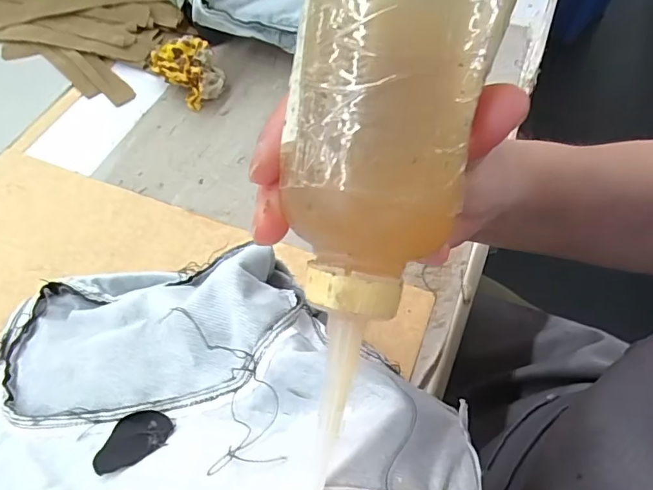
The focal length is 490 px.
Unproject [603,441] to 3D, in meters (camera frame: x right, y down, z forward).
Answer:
(0.127, 0.090, 0.225)

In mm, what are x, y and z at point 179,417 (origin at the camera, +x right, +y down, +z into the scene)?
(-75, 89, 248)

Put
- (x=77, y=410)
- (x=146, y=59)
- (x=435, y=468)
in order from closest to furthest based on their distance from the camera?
(x=435, y=468)
(x=77, y=410)
(x=146, y=59)

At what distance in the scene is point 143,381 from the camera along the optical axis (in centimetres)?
27.5

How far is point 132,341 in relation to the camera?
0.296 m

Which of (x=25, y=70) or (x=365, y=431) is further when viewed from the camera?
(x=25, y=70)

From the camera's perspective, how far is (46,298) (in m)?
0.342

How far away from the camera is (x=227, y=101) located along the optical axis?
0.528m

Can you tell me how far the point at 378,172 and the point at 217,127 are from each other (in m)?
0.409

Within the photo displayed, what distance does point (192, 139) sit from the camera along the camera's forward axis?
495 mm

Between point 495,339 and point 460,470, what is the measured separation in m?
0.359

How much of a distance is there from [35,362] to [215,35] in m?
0.414

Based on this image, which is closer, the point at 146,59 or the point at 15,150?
the point at 15,150

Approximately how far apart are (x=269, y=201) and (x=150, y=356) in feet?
0.579

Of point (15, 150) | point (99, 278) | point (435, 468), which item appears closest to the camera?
point (435, 468)

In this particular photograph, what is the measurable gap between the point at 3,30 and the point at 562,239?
2.182ft

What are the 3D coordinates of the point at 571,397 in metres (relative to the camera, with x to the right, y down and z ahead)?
(0.191, 0.119, 0.382)

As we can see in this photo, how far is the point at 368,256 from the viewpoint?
0.472ft

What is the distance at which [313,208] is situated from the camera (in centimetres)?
13.7

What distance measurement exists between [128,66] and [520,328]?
1.732 ft

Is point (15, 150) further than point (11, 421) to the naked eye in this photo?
Yes

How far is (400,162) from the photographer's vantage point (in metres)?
0.127

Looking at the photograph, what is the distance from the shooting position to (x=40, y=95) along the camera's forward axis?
55.1 centimetres
